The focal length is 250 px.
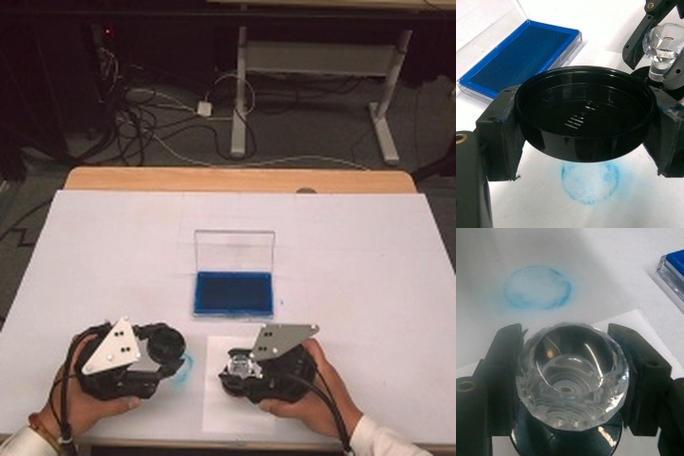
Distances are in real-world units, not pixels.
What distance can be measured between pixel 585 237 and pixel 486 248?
8.4 centimetres

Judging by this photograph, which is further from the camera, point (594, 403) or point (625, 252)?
point (625, 252)

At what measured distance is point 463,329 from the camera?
0.518ft

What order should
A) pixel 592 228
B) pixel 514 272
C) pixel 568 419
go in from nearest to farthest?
pixel 568 419, pixel 514 272, pixel 592 228

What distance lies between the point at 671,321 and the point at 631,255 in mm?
68

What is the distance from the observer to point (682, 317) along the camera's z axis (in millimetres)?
173

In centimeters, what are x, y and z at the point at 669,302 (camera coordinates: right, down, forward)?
(6.7, -2.7, 18.0)

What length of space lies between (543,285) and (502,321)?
0.140ft

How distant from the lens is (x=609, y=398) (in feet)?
0.24

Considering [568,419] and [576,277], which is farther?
[576,277]

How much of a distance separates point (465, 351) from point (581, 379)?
0.330 feet

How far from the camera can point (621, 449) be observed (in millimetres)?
125

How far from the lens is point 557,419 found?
0.228 ft

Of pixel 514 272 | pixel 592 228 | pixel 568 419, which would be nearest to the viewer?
pixel 568 419

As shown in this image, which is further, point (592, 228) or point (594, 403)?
point (592, 228)

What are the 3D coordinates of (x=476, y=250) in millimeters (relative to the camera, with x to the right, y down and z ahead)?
(-78, -76, 201)

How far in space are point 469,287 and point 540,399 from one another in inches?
5.45

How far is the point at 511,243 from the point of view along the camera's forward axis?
207 mm

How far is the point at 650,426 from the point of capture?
8.1 centimetres

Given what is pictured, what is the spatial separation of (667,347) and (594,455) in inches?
3.46

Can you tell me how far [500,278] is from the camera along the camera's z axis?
0.606ft

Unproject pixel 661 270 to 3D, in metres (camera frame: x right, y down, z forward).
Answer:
(0.066, -0.052, 0.192)

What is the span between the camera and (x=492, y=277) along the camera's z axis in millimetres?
185
